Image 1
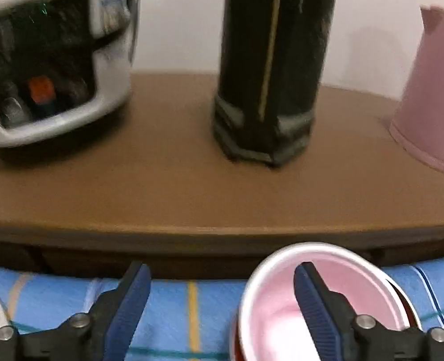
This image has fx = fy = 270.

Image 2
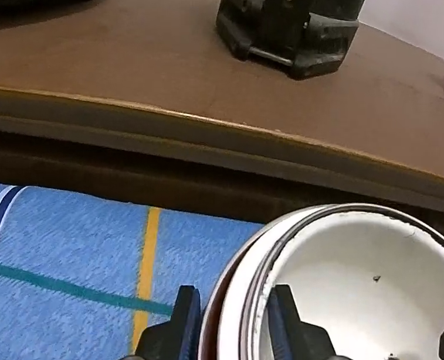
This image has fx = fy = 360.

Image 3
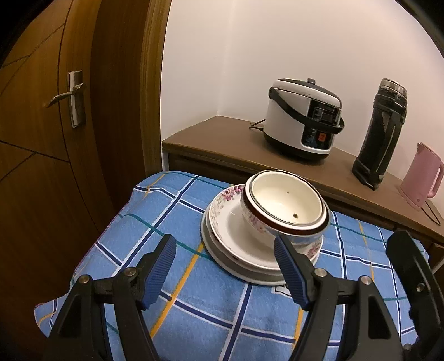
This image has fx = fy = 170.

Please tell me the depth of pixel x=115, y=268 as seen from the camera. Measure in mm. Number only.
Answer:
174
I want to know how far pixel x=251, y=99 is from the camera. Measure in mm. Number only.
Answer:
668
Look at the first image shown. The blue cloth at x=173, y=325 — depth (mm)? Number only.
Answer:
181
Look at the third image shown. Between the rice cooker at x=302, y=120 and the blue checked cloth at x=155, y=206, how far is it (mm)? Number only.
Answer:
357
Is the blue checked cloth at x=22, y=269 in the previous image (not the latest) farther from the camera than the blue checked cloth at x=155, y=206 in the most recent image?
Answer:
nope
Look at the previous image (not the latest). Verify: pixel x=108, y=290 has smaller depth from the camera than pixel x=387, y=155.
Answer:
yep
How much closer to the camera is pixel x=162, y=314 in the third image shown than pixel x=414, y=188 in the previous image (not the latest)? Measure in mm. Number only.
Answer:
67
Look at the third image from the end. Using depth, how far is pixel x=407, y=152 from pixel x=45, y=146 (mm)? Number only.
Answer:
463
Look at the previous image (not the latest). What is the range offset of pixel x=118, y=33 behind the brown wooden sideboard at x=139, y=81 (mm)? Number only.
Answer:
46
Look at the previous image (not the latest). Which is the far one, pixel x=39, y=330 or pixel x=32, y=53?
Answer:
pixel x=32, y=53
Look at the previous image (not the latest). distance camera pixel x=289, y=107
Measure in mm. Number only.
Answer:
211
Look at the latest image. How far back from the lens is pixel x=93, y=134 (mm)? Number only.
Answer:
387
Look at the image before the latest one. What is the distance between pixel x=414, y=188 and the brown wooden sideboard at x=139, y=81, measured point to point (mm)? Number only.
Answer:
179
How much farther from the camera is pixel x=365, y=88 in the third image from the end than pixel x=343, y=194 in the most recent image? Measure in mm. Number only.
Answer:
218
